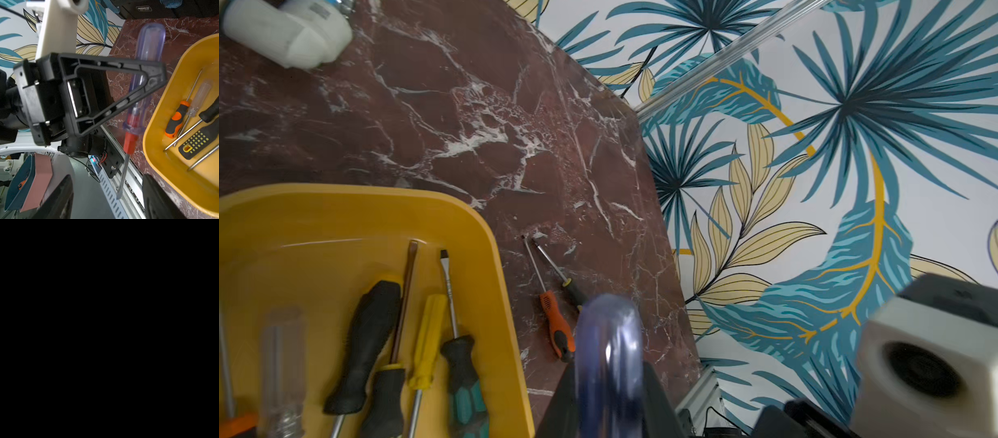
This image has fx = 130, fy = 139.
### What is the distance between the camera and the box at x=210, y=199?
~20.3 cm

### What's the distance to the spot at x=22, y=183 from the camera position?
~70.4 cm

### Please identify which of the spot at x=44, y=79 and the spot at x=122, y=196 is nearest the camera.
The spot at x=44, y=79

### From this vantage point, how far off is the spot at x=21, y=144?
~34.3 cm

